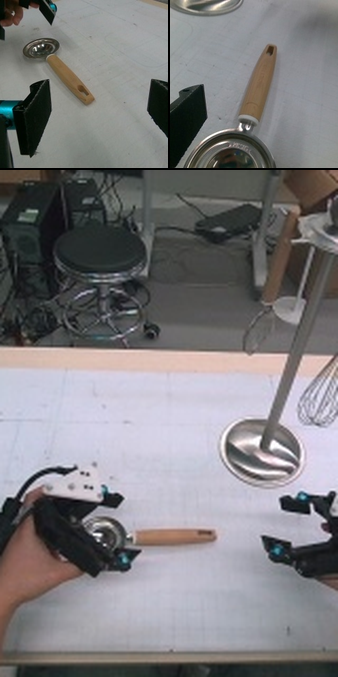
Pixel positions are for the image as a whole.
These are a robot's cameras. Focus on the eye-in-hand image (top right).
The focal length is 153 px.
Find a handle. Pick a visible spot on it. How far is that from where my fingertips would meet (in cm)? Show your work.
Where the fingertips would meet: at (271, 93), depth ≈ 11.4 cm
Handle: at (259, 87), depth ≈ 16.7 cm
Forward = object depth - fingertip depth = 16.7 - 11.4 = 5.3 cm
Right of the fingertips ≈ -0.9 cm
Down from the fingertips ≈ -0.4 cm
Total distance = sqrt(forward^2 + right^2 + down^2) = sqrt(5.3^2 + (-0.9)^2 + (-0.4)^2) = 5.4 cm
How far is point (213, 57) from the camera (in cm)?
20.5
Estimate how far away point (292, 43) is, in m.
0.246
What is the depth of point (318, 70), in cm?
21.9
